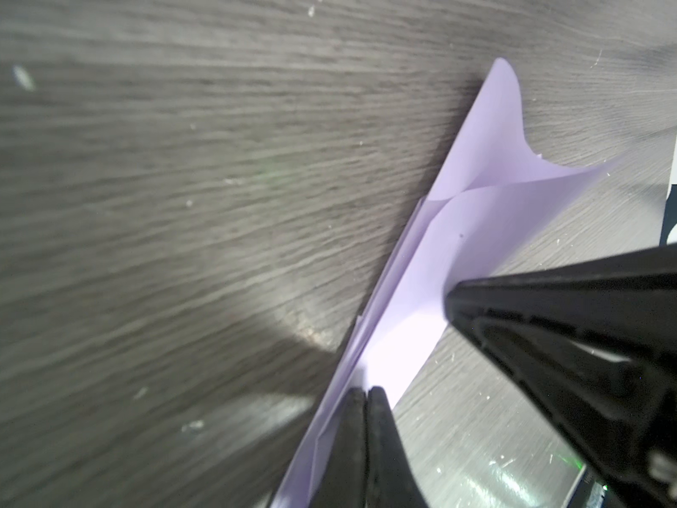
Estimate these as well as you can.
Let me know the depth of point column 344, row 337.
roughly 0.092 m
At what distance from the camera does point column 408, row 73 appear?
roughly 0.086 m
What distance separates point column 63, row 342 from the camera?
roughly 0.057 m
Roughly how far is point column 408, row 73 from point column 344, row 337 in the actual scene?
roughly 0.080 m
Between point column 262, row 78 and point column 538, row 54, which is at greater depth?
point column 538, row 54
